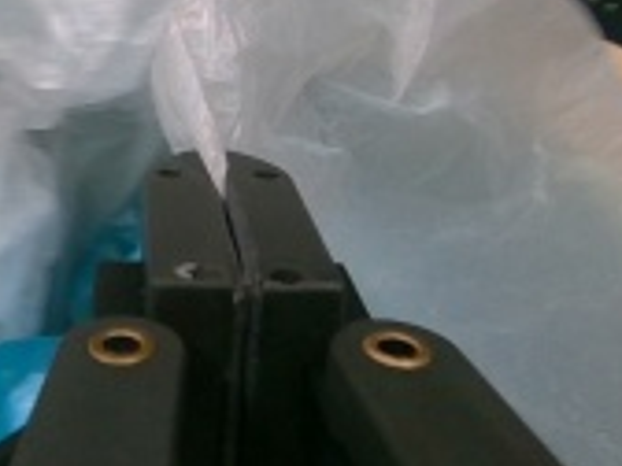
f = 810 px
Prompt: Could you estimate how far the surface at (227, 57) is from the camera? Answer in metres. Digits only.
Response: 0.154

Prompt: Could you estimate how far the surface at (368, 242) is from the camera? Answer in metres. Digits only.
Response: 0.192

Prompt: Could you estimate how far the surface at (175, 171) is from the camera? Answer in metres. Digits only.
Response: 0.113

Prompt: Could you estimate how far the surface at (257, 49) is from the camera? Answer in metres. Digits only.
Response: 0.161

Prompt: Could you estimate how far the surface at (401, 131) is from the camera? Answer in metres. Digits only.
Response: 0.185

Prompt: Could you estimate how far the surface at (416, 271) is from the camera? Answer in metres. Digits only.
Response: 0.200

